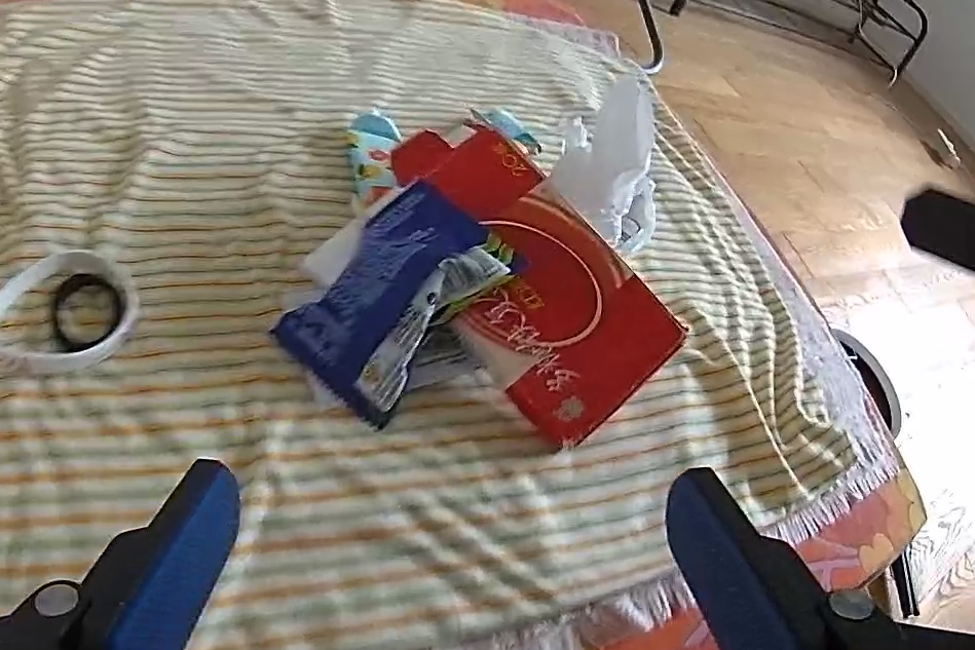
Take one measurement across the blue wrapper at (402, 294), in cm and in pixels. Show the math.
Real span ≈ 9.4 cm
Opposite edges: (322, 383), (472, 219)
Span in pixels = √((472 - 322)² + (383 - 219)²) = 222 px
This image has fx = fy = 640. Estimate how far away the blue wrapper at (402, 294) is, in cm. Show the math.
Distance = focal length × real span / span in pixels = 640 × 9.4 / 222 = 27.1 cm
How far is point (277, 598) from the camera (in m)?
0.205
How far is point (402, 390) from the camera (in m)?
0.258
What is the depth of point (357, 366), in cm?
25.7
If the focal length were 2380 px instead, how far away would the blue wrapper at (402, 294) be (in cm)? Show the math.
Distance = focal length × real span / span in pixels = 2380 × 9.4 / 222 = 100.8 cm
